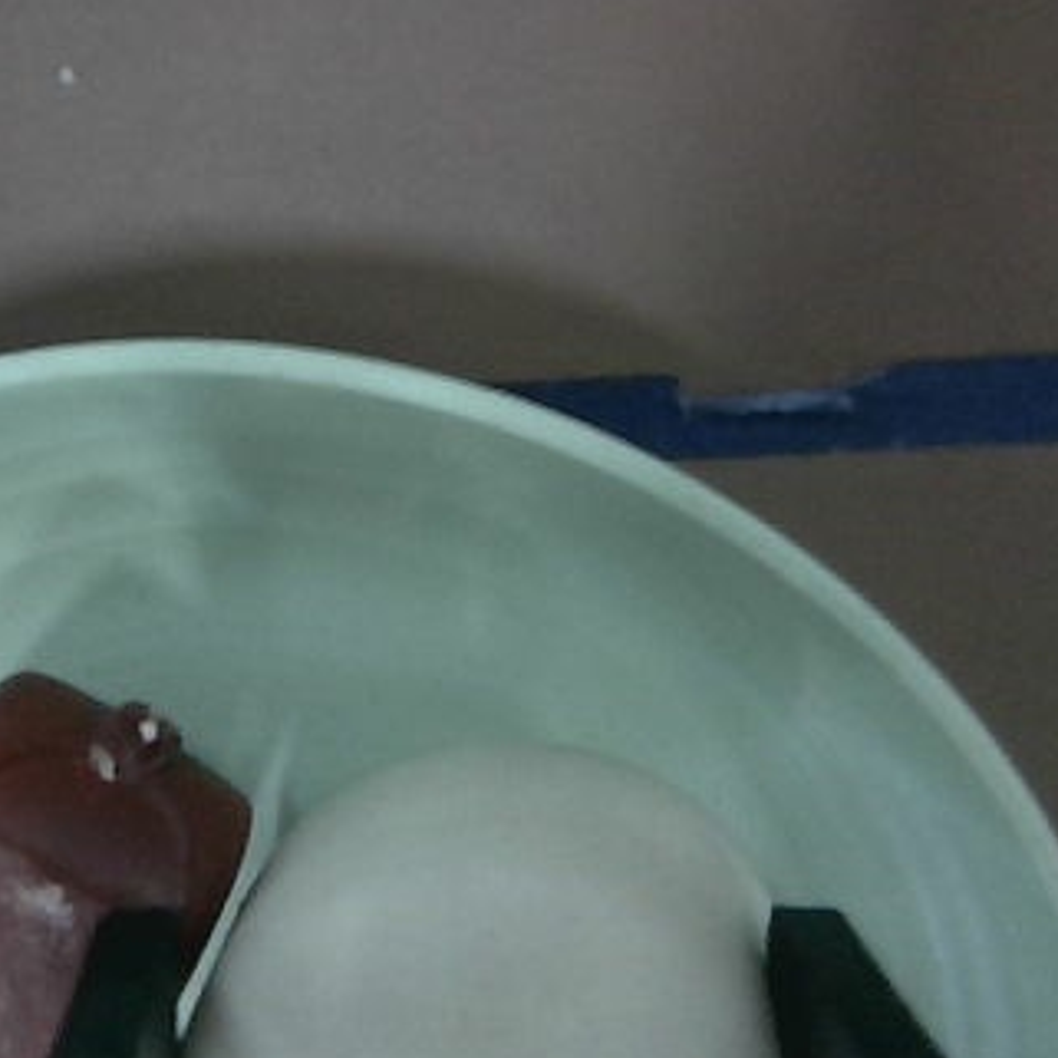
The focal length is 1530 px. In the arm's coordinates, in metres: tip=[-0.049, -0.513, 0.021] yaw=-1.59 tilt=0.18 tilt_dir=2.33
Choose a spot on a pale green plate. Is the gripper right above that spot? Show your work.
Pale green plate: at (245, 538)
Spot straight below the gripper: (463, 995)
Gap right in the image ≈ -0.026 m
Gap up in the image ≈ 0.043 m
Image right, in the arm's axes = (cos(yaw), sin(yaw)) = (cos(-1.59), sin(-1.59)) = (-0.019, -1.000)
Image up, in the arm's axes = (-sin(yaw), cos(yaw)) = (1.000, -0.019)
Move = gap right × image right + gap up × image up = -0.026 × (-0.019, -1.000) + 0.043 × (1.000, -0.019) = (0.043, 0.025) m
Target = tip + move = (-0.049, -0.513) + (0.043, 0.025) = (-0.006, -0.488) m
Length of the move = √(0.043² + 0.025²) = 0.050 m
Lined up (within 0.02 m)? 0.050 ≥ 0.02, so no
